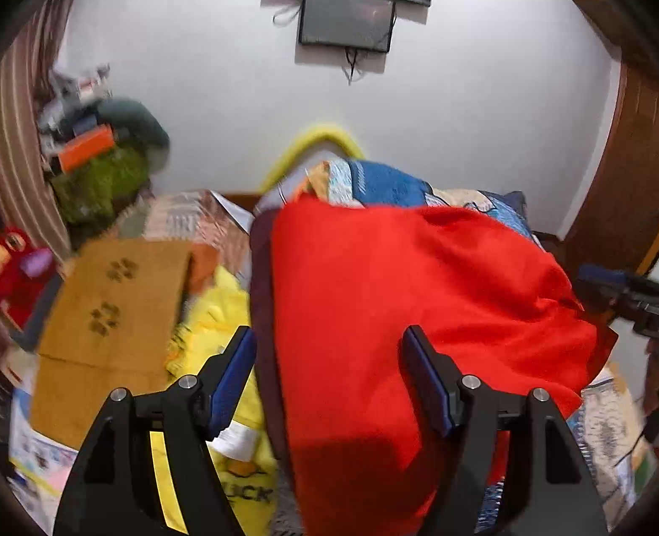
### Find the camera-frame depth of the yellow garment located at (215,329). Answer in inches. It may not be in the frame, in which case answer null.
14.0

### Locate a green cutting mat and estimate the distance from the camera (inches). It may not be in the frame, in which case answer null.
null

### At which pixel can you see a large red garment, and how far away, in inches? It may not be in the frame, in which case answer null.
(414,296), 5.6 in

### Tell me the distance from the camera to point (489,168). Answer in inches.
48.9

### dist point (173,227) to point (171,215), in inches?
2.4

